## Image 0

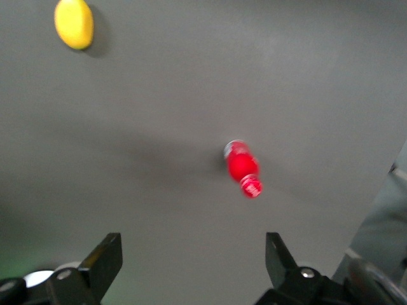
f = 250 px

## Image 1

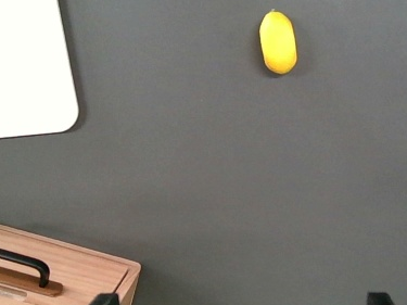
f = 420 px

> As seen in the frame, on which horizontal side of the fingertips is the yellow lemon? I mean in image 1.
right
